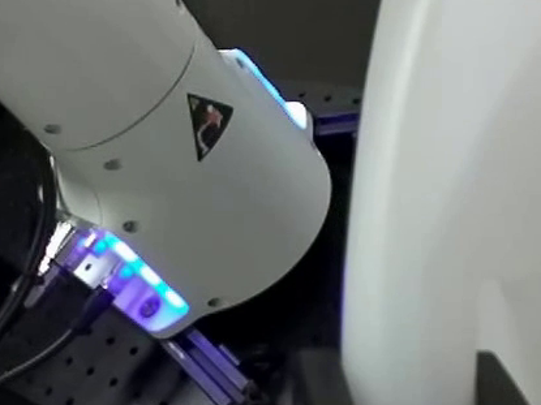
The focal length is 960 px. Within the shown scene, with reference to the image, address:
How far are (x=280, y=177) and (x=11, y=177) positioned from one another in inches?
12.87

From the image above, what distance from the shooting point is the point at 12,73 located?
0.475 m

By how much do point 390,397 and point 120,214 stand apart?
39.8 cm

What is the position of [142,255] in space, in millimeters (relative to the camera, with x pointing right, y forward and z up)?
(-75, 556, -31)

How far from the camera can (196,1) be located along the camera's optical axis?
2.803 ft

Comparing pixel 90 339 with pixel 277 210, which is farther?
pixel 90 339

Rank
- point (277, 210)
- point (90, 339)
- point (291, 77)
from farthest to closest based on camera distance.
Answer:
point (291, 77)
point (90, 339)
point (277, 210)

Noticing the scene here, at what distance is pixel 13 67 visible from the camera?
0.471 m

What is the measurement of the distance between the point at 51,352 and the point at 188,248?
0.113 meters

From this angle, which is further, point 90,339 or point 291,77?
point 291,77

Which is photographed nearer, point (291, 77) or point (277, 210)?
point (277, 210)

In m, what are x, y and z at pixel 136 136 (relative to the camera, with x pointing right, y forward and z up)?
(-0.071, 0.507, 0.034)

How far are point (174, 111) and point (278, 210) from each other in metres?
0.092

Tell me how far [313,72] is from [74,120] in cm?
26.5

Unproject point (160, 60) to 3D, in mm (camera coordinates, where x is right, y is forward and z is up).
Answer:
(-57, 500, 72)

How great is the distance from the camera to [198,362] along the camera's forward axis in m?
0.569

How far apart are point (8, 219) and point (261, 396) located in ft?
1.043

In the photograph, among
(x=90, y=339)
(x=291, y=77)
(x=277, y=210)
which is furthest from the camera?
(x=291, y=77)

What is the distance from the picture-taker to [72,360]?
65.4 cm

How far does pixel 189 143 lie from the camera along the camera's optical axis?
0.519 metres

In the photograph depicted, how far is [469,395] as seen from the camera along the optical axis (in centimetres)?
15.7

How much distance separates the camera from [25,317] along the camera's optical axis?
65.0 centimetres

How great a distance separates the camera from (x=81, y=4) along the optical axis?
47.1 cm
